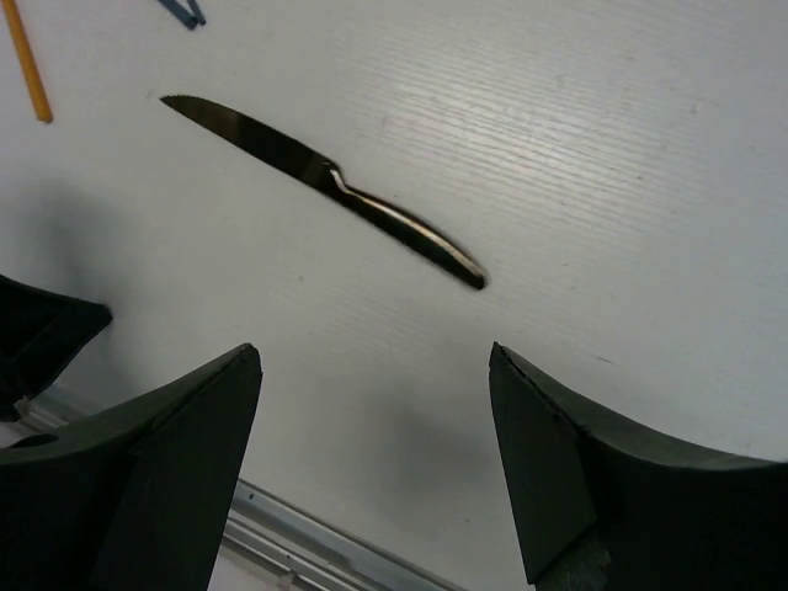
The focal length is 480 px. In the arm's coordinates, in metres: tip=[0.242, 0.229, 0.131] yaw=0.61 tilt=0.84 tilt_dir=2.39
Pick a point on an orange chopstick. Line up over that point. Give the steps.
Orange chopstick: at (27, 64)
Going straight down, the gripper lands at: (432, 317)
Offset right in the picture ≈ -0.256 m
Offset up in the picture ≈ 0.152 m
Picture right, in the arm's axes = (cos(yaw), sin(yaw)) = (cos(0.61), sin(0.61)) = (0.820, 0.573)
Picture up, in the arm's axes = (-sin(yaw), cos(yaw)) = (-0.573, 0.820)
Move = offset right * picture right + offset up * picture up = -0.256 * (0.820, 0.573) + 0.152 * (-0.573, 0.820) = (-0.297, -0.022) m
Goal = tip + move = (0.242, 0.229) + (-0.297, -0.022) = (-0.055, 0.207) m
Distance to move = sqrt((-0.297)^2 + (-0.022)^2) = 0.298 m
Lined up before moving (within 0.02 m)? 0.298 >= 0.02, so no
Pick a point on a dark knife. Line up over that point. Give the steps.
Dark knife: at (334, 187)
Going straight down, the gripper lands at: (432, 317)
Offset right in the picture ≈ -0.055 m
Offset up in the picture ≈ 0.071 m
Picture right, in the arm's axes = (cos(yaw), sin(yaw)) = (cos(0.61), sin(0.61)) = (0.820, 0.573)
Picture up, in the arm's axes = (-sin(yaw), cos(yaw)) = (-0.573, 0.820)
Move = offset right * picture right + offset up * picture up = -0.055 * (0.820, 0.573) + 0.071 * (-0.573, 0.820) = (-0.086, 0.027) m
Goal = tip + move = (0.242, 0.229) + (-0.086, 0.027) = (0.156, 0.256) m
Distance to move = sqrt((-0.086)^2 + 0.027^2) = 0.090 m
Lined up before moving (within 0.02 m)? 0.090 >= 0.02, so no
